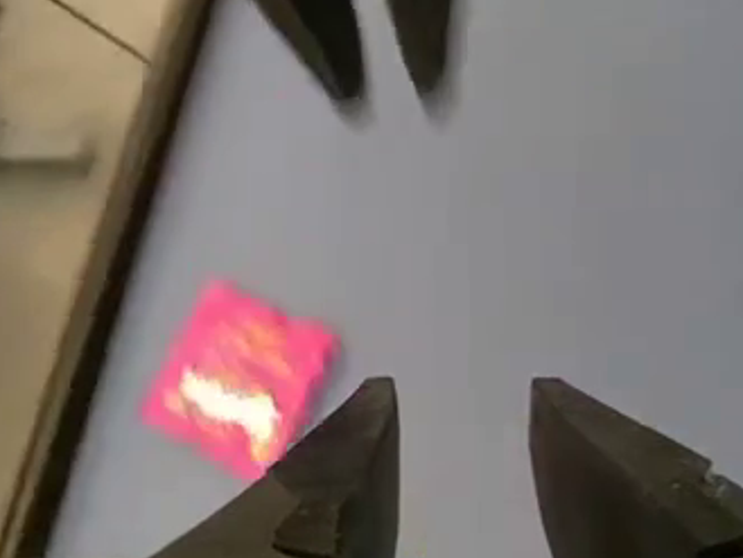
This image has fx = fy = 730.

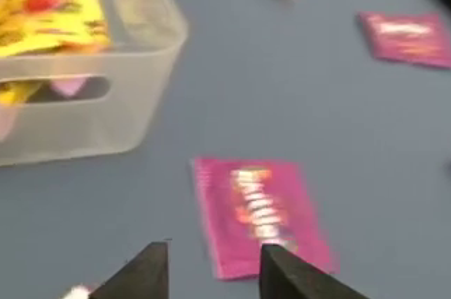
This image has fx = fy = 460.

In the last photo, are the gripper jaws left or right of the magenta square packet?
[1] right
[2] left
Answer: 2
